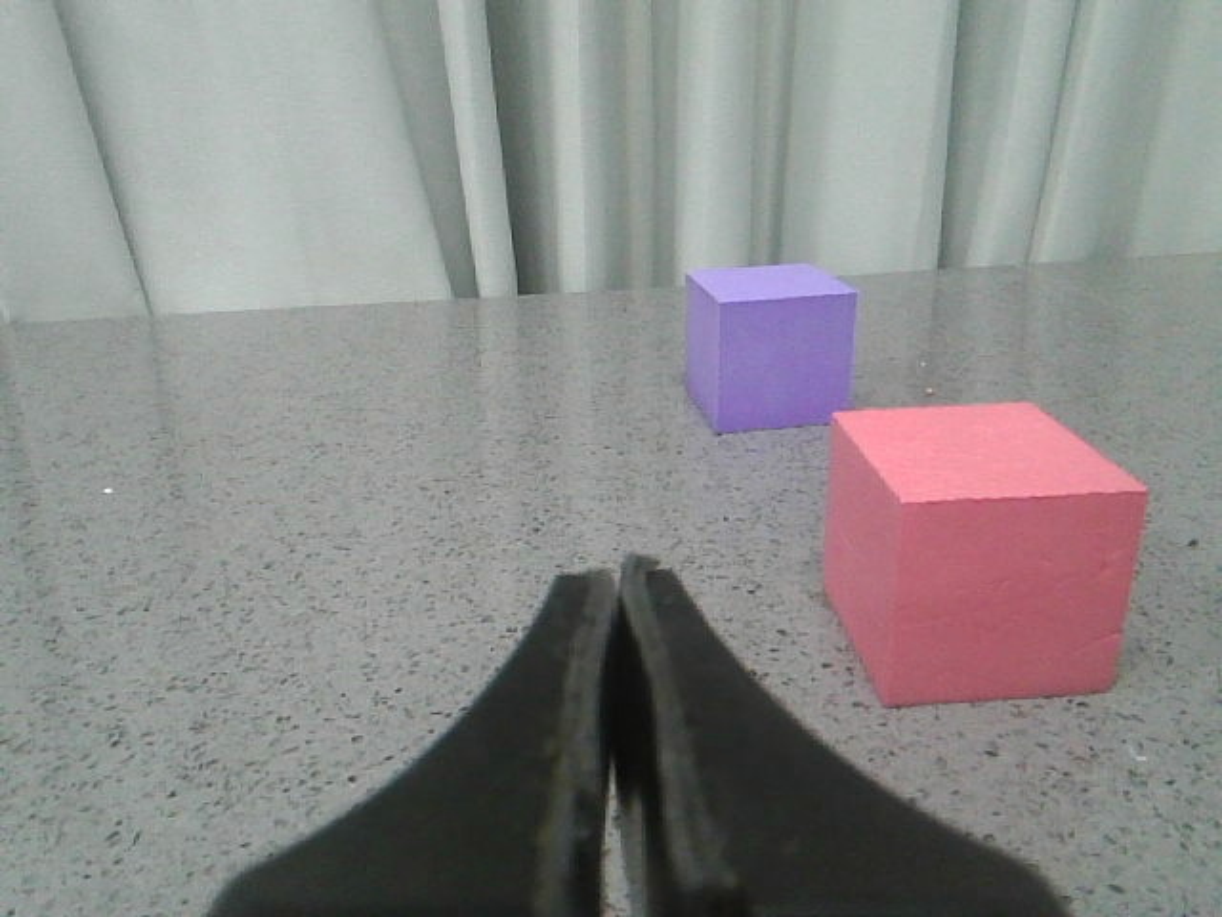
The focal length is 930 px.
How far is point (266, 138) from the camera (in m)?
0.596
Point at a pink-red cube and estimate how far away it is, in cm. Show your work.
Location: (978, 551)
Edge pixels: (826, 560), (1139, 546)
Size in pixels = √((1139 − 826)² + (560 − 546)²) = 313 px
Physical size ≈ 8.3 cm
Depth = focal length × physical size ÷ size in pixels = 930 × 8.3 ÷ 313 = 24.7 cm
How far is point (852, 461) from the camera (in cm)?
25.7
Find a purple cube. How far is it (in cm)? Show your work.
Location: (768, 344)
Edge pixels: (686, 348), (854, 348)
Size in pixels = 854 − 686 = 168 px
Physical size ≈ 7.9 cm
Depth = focal length × physical size ÷ size in pixels = 930 × 7.9 ÷ 168 = 43.7 cm
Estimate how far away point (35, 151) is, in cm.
57.4
